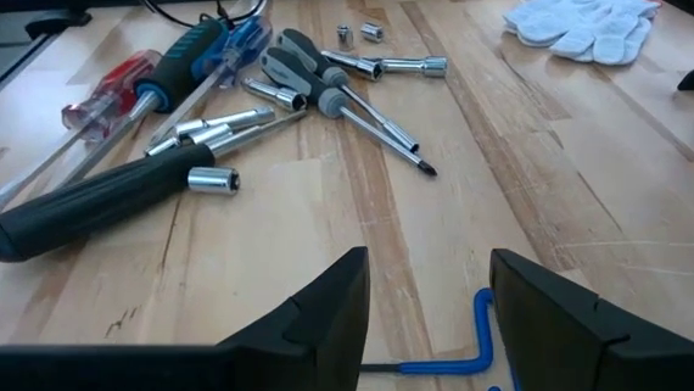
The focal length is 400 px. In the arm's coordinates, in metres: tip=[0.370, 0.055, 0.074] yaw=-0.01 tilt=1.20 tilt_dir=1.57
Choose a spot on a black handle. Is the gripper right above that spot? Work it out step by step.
Black handle: at (88, 205)
Where the gripper would land: (424, 389)
Error right in the image ≈ -0.180 m
Error up in the image ≈ 0.086 m
Image right, in the arm's axes = (cos(yaw), sin(yaw)) = (cos(-0.01), sin(-0.01)) = (1.000, -0.010)
Image up, in the arm's axes = (-sin(yaw), cos(yaw)) = (0.010, 1.000)
Move = error right × image right + error up × image up = -0.180 × (1.000, -0.010) + 0.086 × (0.010, 1.000) = (-0.179, 0.088) m
Target = tip + move = (0.370, 0.055) + (-0.179, 0.088) = (0.191, 0.143) m
Distance to move = √((-0.179)² + 0.088²) = 0.199 m
Lined up (within 0.02 m)? 0.199 ≥ 0.02, so no
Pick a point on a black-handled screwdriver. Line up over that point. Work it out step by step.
Black-handled screwdriver: at (285, 70)
Where the gripper would land: (424, 389)
Error right in the image ≈ -0.102 m
Error up in the image ≈ 0.241 m
Image right, in the arm's axes = (cos(yaw), sin(yaw)) = (cos(-0.01), sin(-0.01)) = (1.000, -0.010)
Image up, in the arm's axes = (-sin(yaw), cos(yaw)) = (0.010, 1.000)
Move = error right × image right + error up × image up = -0.102 × (1.000, -0.010) + 0.241 × (0.010, 1.000) = (-0.100, 0.242) m
Target = tip + move = (0.370, 0.055) + (-0.100, 0.242) = (0.270, 0.297) m
Distance to move = √((-0.100)² + 0.242²) = 0.262 m
Lined up before moving (within 0.02 m)? 0.262 ≥ 0.02, so no
